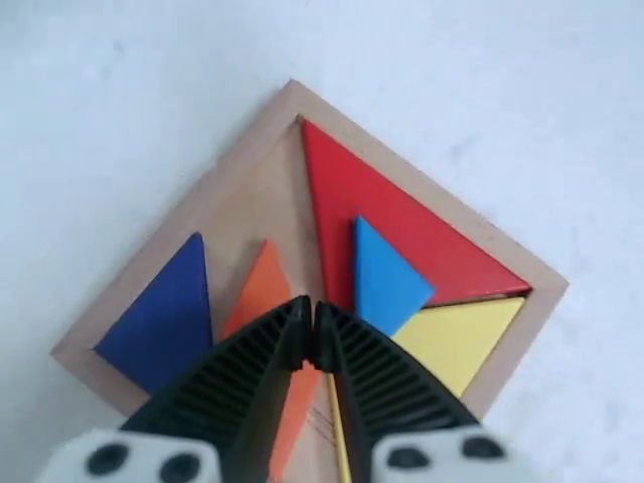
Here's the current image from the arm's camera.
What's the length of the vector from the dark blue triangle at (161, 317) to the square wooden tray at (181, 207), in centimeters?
4 centimeters
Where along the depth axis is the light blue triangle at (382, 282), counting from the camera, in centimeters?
15 centimeters
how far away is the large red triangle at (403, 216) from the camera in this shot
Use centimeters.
15 centimeters
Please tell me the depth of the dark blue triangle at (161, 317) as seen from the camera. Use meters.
0.14 meters
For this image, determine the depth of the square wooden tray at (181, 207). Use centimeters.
15 centimeters
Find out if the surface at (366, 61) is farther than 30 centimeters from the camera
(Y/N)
N
